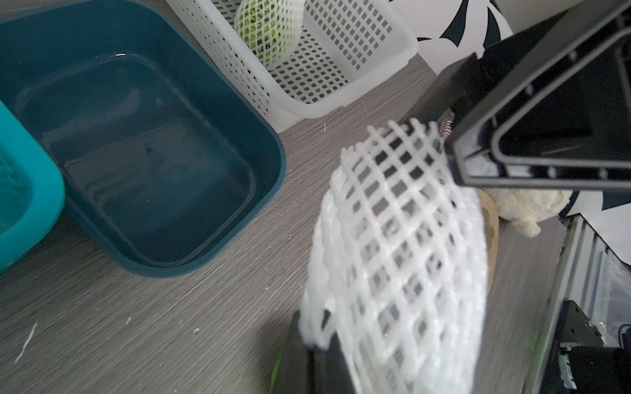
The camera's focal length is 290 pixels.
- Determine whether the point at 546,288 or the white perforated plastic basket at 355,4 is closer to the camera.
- The white perforated plastic basket at 355,4
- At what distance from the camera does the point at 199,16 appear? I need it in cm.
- Approximately 29.1 centimeters
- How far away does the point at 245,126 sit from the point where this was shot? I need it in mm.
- Approximately 292 millimeters
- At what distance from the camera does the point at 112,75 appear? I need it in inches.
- Approximately 11.5 inches
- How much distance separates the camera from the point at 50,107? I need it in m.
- Approximately 0.257 meters
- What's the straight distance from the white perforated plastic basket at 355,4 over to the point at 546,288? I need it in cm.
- Approximately 51.2 centimeters
